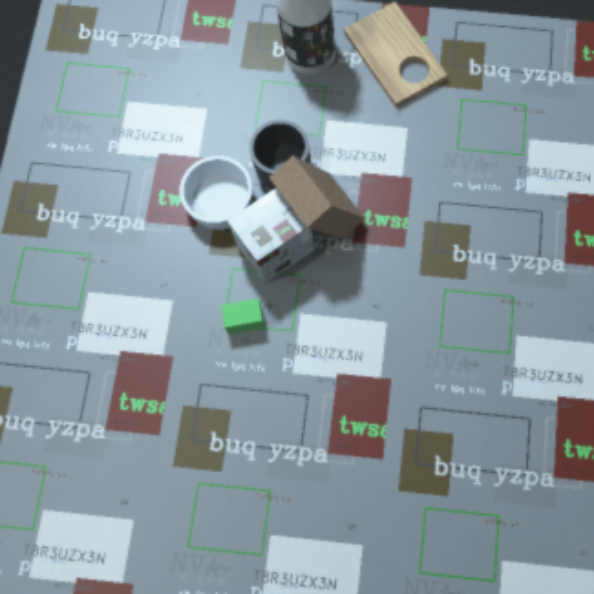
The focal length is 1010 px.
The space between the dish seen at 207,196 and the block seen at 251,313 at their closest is 9.0 centimetres.
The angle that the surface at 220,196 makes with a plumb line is 90 deg.
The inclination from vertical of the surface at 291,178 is 67 deg.
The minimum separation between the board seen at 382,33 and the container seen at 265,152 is 11.5 centimetres.
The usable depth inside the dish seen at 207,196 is 3.1 centimetres.
